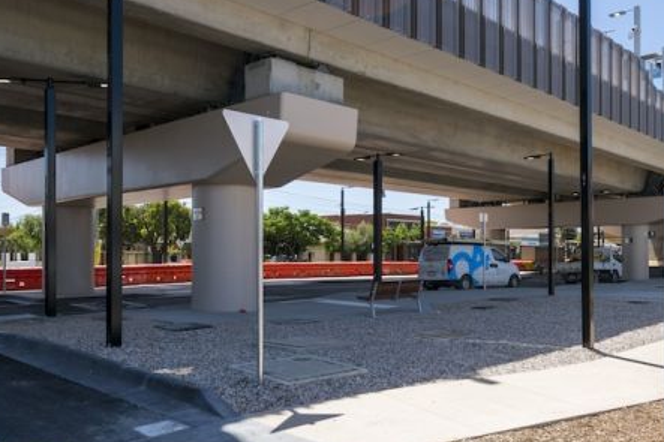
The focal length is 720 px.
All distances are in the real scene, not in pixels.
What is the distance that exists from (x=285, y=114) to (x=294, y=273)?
28.5 m

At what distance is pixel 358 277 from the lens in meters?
40.4

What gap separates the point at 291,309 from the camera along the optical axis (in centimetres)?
1927

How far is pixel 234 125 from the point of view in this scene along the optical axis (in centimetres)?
831

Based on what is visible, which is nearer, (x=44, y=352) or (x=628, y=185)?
(x=44, y=352)

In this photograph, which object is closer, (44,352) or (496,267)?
(44,352)

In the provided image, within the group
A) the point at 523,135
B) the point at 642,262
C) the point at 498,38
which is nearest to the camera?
the point at 498,38

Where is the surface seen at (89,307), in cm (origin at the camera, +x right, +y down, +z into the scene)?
(-634, 234, 2040)

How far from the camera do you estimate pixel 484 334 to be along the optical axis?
44.6 ft

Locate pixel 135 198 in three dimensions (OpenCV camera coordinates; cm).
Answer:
(-645, -74, 2562)

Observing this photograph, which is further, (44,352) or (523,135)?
(523,135)

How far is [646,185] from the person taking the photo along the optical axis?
36.7 m

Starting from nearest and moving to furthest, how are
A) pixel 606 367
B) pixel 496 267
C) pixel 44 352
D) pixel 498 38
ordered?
pixel 606 367, pixel 44 352, pixel 498 38, pixel 496 267

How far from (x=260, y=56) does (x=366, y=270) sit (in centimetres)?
3076

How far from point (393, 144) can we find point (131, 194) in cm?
803

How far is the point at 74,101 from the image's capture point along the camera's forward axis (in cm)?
1827

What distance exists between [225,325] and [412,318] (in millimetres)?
4352

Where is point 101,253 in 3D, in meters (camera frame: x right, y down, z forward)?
(-15.48, 2.32, 52.43)

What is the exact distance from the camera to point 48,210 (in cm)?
1787

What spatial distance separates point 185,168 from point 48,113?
3066mm

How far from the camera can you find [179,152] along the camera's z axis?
18180mm

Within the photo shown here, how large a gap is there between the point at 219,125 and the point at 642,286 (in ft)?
77.6

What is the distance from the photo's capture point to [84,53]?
14567mm
